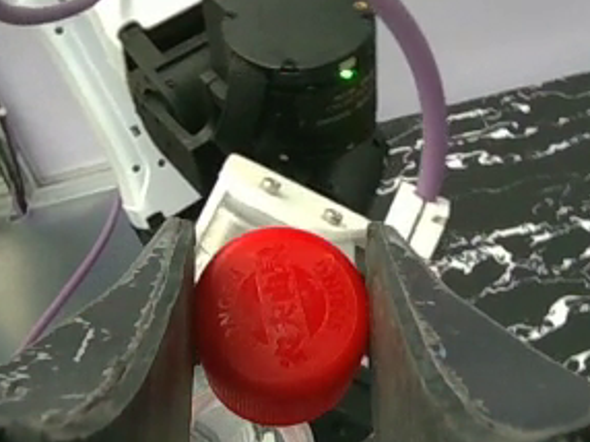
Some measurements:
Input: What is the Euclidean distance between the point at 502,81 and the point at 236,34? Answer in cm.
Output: 65.4cm
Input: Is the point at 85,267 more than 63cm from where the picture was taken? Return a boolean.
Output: true
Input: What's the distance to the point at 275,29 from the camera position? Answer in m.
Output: 0.283m
